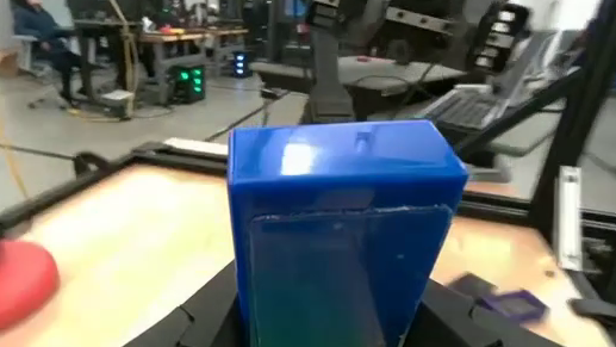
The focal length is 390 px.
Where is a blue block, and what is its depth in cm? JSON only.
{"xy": [347, 189], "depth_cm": 5.8}
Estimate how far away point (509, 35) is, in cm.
31.8
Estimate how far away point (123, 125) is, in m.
3.972
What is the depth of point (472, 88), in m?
1.185
